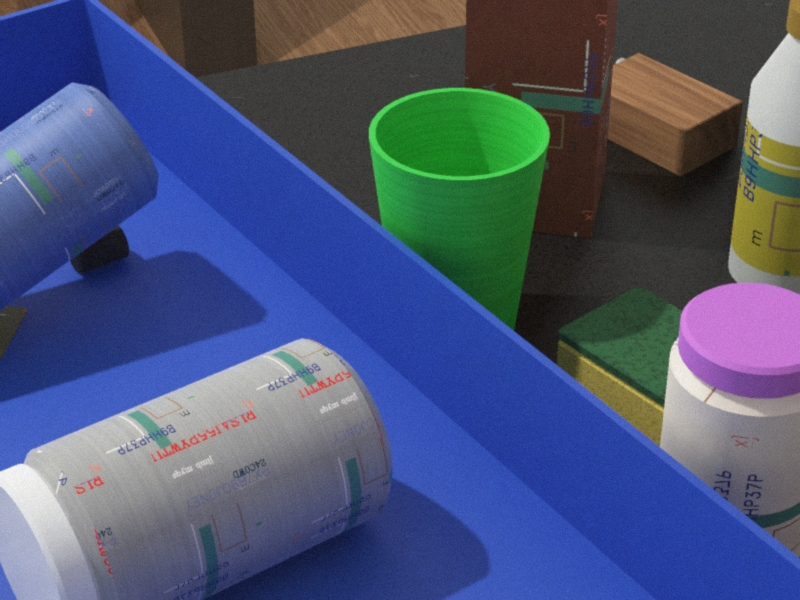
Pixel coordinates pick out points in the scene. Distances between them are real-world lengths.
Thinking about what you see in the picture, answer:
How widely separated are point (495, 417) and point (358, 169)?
0.855 ft

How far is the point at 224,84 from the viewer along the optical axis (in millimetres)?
1070

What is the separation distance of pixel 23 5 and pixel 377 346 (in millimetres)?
1848

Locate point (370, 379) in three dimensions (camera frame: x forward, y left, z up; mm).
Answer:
(830, 14, -38)

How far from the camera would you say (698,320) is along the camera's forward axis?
2.232 feet

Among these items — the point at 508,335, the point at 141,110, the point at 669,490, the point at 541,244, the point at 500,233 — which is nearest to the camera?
the point at 669,490

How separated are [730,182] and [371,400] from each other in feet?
1.15

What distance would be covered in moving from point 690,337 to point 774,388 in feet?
0.12

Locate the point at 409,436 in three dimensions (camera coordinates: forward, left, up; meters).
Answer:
(0.796, -0.004, -0.062)

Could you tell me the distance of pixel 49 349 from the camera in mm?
850

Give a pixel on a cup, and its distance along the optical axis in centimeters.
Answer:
(463, 210), 78.2 centimeters

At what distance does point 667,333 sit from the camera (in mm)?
807

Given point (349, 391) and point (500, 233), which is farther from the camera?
point (500, 233)

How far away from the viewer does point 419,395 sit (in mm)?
820

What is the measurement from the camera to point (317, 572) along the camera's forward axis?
726 millimetres

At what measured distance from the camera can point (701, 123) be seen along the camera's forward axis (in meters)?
0.97

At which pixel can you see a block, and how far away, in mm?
(670, 115), 976 mm

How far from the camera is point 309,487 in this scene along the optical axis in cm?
68.7

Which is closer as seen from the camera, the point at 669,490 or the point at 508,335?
the point at 669,490
